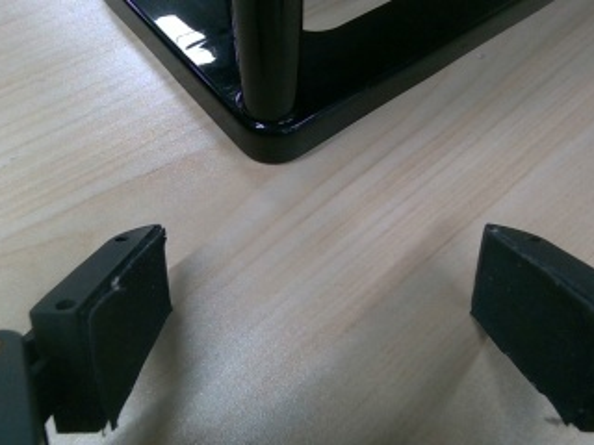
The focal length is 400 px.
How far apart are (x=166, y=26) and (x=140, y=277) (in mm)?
98

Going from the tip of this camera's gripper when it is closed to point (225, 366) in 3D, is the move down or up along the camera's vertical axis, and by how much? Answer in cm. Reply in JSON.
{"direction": "down", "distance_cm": 2.7}

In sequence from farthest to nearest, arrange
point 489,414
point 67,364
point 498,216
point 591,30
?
point 591,30
point 498,216
point 489,414
point 67,364

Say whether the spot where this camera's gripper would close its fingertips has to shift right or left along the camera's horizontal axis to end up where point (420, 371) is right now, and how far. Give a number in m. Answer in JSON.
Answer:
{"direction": "right", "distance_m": 0.024}

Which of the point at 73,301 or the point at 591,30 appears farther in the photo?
the point at 591,30

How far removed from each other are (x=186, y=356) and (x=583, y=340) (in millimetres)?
79

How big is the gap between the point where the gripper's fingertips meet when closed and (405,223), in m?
0.026

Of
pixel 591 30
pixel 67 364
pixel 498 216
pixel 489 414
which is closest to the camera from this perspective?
pixel 67 364

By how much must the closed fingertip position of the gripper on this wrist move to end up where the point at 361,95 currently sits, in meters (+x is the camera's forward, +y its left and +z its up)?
(0.010, -0.014, 0.046)

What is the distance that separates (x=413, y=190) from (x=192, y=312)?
2.84 inches

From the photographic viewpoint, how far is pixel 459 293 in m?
0.106

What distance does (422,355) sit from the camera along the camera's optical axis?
98mm

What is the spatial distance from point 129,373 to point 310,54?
10.5 centimetres

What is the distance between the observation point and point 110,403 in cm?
6.6

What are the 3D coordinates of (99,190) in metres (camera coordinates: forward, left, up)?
(0.118, 0.059, 0.010)

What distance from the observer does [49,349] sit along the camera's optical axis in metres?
0.060

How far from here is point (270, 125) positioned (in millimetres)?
114

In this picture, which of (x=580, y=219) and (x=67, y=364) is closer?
(x=67, y=364)

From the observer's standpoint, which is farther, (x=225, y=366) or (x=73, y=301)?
(x=225, y=366)

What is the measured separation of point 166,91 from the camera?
0.449 feet

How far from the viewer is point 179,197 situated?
11.7 centimetres

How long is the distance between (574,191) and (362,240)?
0.222ft

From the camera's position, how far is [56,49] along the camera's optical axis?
0.146m

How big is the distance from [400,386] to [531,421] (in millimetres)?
30

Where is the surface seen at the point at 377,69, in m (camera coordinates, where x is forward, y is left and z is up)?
(0.127, -0.025, 0.048)

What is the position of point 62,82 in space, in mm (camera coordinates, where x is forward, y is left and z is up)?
(138, 83, 49)

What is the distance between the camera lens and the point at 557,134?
0.440ft
